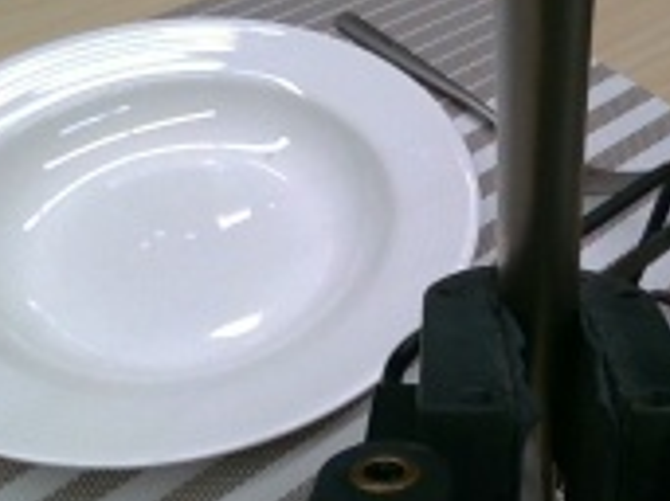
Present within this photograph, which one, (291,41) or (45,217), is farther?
(291,41)

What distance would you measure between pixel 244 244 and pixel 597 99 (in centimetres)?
18.0

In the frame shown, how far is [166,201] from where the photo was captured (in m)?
0.34

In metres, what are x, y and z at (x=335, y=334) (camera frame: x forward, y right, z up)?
(0.271, 0.001, -0.027)

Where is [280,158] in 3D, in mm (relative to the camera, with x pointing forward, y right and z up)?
(351, -20, 36)

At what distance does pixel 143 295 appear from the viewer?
31.0 cm

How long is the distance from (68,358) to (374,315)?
3.91 inches

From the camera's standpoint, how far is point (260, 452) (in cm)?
27.0

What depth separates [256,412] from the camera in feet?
0.79

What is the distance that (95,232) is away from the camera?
33.0 cm

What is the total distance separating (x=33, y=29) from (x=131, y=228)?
0.527 ft

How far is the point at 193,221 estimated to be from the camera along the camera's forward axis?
1.094 feet

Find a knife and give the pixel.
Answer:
(546,84)

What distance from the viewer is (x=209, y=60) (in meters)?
0.36

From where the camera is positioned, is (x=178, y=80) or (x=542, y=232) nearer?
(x=542, y=232)

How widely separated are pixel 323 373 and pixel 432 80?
7.43 inches

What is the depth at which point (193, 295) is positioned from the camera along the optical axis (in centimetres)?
30.8
